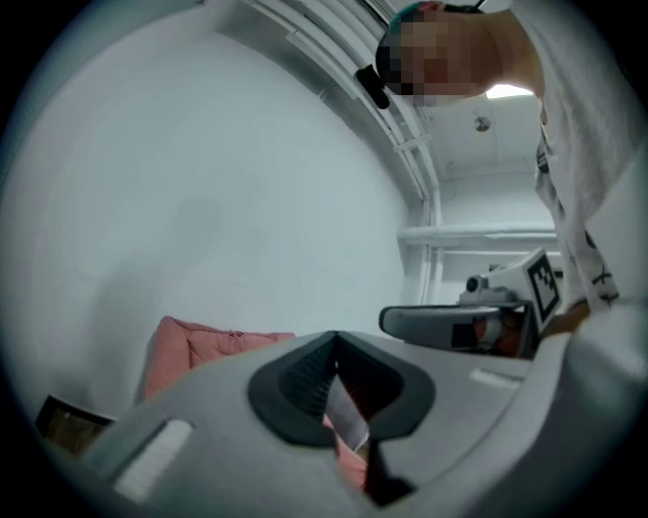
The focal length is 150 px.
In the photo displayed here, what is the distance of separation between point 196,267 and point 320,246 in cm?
72.7

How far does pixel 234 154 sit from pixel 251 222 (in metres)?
0.375

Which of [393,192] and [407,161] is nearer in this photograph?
[407,161]

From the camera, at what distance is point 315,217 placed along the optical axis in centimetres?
100.3

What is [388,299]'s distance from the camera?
1789 mm

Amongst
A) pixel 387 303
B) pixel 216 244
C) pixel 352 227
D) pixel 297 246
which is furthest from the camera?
pixel 387 303

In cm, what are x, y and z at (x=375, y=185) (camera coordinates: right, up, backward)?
(50.0, 78.6, -152.8)

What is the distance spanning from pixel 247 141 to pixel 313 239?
27.87 inches

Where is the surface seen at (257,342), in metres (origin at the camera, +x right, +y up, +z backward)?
(-0.339, -0.403, -0.630)

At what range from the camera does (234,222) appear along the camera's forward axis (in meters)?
0.660

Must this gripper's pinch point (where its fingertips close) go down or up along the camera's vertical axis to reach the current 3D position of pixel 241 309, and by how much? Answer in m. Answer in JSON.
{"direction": "down", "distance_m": 0.207}

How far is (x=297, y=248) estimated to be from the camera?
916 millimetres

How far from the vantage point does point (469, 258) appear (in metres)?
1.600

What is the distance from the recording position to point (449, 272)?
5.755 ft

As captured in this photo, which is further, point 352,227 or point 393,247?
point 393,247

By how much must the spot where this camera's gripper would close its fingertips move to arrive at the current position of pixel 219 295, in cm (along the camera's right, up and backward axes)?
(-52.3, -12.6, -50.4)

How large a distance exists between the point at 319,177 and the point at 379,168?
1007 millimetres

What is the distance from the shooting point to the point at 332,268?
1.122 meters

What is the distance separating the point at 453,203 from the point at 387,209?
1087mm

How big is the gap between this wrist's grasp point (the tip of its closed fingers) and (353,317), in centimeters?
132.5

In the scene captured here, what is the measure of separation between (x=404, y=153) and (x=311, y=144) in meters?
1.150

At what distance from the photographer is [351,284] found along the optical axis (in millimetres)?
1281

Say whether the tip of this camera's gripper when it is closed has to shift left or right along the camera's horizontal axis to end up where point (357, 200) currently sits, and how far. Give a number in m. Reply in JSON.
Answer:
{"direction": "right", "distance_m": 0.254}

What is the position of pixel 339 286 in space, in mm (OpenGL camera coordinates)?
(84, -229, -1178)

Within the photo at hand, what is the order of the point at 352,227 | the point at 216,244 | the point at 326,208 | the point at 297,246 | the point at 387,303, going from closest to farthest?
the point at 216,244, the point at 297,246, the point at 326,208, the point at 352,227, the point at 387,303

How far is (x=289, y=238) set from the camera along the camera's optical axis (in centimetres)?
87.4

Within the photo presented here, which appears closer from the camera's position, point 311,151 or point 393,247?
point 311,151
